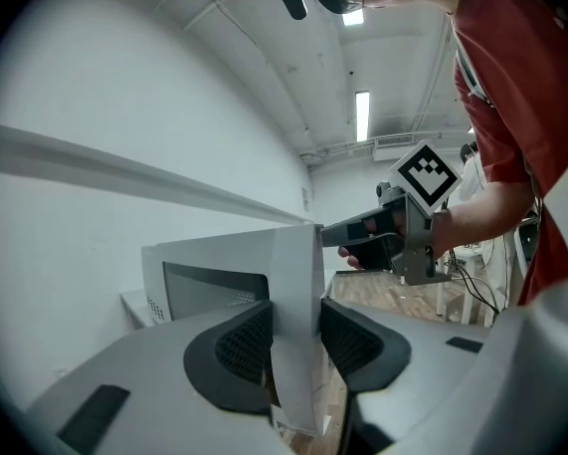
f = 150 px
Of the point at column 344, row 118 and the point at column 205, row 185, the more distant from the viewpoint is the point at column 344, row 118.
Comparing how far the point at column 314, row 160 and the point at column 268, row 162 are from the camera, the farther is the point at column 314, row 160.
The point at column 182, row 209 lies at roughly 1.040 m from the camera.
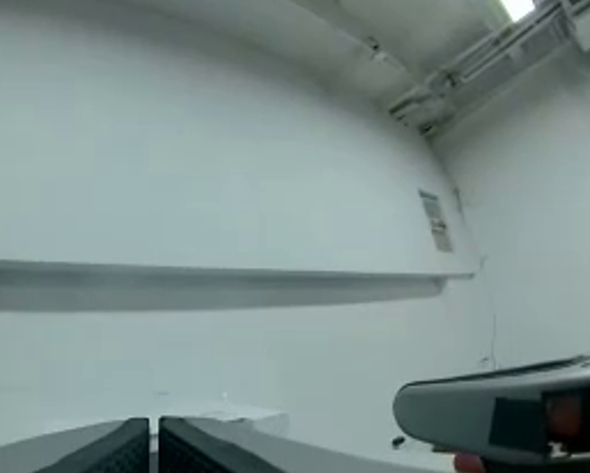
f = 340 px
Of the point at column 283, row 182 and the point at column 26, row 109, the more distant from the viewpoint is the point at column 283, row 182.
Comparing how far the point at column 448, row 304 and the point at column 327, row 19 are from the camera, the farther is the point at column 448, row 304.
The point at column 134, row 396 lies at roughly 1.131 m from the camera.
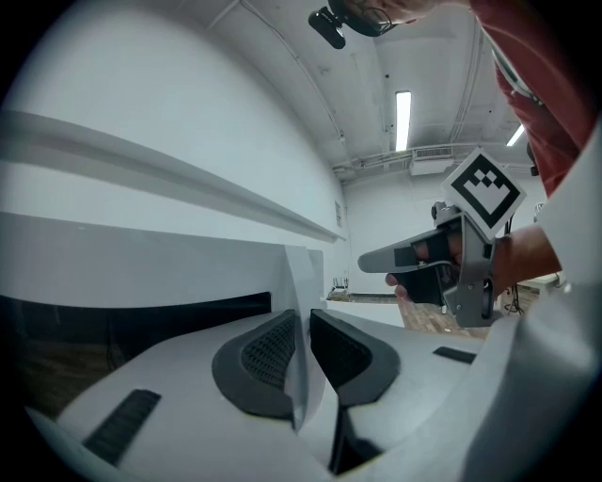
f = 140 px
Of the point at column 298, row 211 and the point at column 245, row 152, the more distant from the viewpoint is the point at column 298, row 211.
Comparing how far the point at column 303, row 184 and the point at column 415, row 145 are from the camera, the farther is the point at column 415, row 145.
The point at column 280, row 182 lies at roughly 1.275 m from the camera.
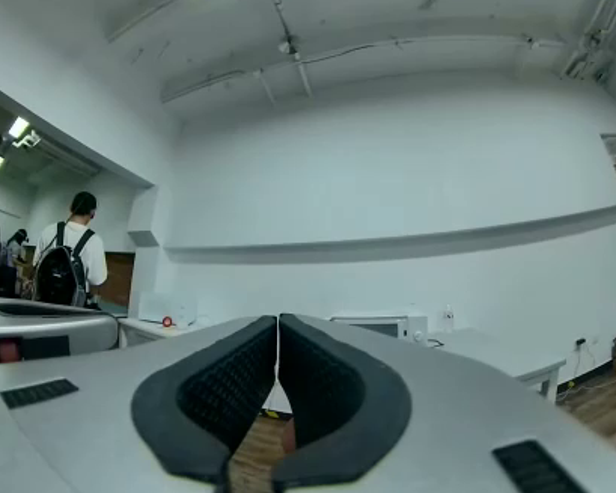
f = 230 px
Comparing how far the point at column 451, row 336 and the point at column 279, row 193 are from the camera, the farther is the point at column 279, row 193.
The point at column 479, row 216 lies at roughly 1.522 m from the camera.
